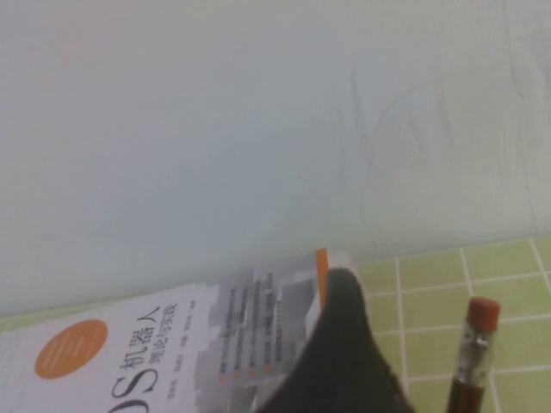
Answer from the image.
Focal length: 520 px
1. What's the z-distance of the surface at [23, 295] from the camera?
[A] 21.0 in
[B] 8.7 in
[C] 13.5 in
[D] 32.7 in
[A] 21.0 in
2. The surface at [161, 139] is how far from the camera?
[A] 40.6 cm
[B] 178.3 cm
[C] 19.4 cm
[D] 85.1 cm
[A] 40.6 cm
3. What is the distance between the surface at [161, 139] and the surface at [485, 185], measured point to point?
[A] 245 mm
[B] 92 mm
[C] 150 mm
[A] 245 mm
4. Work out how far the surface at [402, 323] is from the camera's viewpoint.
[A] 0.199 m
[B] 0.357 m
[B] 0.357 m
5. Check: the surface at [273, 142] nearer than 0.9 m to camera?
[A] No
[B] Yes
[B] Yes
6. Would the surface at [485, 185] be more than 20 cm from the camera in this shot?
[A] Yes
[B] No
[A] Yes
